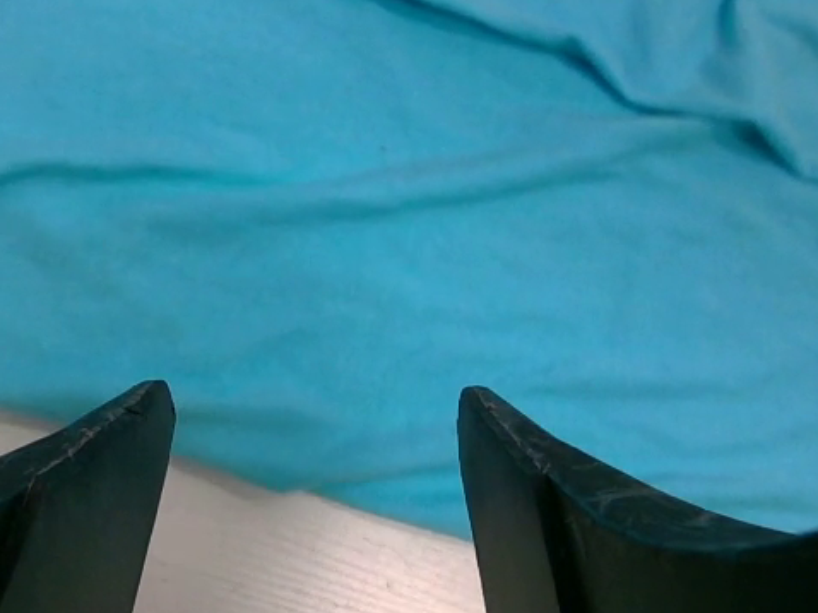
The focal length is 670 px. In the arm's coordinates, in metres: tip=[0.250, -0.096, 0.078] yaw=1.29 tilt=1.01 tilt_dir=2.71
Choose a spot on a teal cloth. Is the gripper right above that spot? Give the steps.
Teal cloth: at (324, 168)
Where the gripper would land: (271, 399)
Error right in the image ≈ 0.015 m
Error up in the image ≈ 0.076 m
Image right, in the arm's axes = (cos(yaw), sin(yaw)) = (cos(1.29), sin(1.29)) = (0.277, 0.961)
Image up, in the arm's axes = (-sin(yaw), cos(yaw)) = (-0.961, 0.277)
Move = error right × image right + error up × image up = 0.015 × (0.277, 0.961) + 0.076 × (-0.961, 0.277) = (-0.069, 0.035) m
Target = tip + move = (0.250, -0.096) + (-0.069, 0.035) = (0.181, -0.061) m
Length of the move = √((-0.069)² + 0.035²) = 0.077 m
Lined up (within 0.02 m)? 0.077 ≥ 0.02, so no
